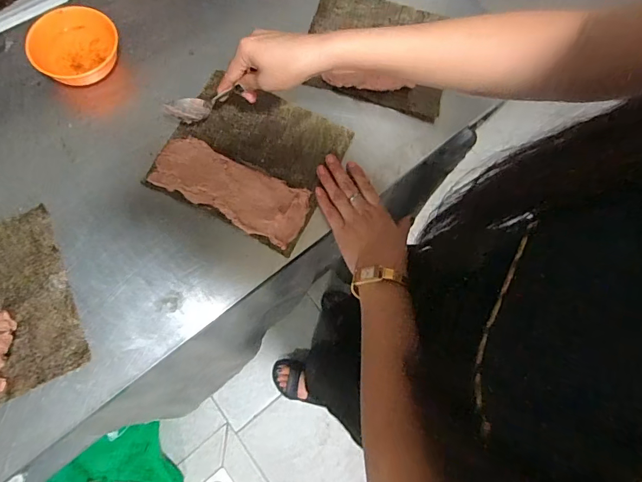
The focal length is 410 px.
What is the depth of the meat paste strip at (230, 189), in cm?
49.0
